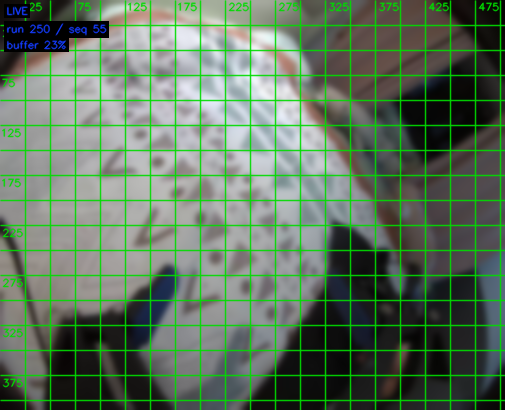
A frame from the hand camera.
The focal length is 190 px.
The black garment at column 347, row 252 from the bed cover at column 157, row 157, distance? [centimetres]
37.8
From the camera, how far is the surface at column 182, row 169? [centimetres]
21.5
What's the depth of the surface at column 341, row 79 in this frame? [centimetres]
103.6
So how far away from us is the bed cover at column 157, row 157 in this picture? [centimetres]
19.8
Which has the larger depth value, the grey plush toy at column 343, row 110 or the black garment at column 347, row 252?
grey plush toy
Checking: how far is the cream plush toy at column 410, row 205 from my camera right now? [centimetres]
78.2
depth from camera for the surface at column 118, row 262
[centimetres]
13.0
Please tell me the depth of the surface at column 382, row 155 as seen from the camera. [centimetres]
115.7
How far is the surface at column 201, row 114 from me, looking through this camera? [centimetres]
27.3
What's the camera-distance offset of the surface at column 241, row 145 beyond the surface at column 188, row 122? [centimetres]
5.8
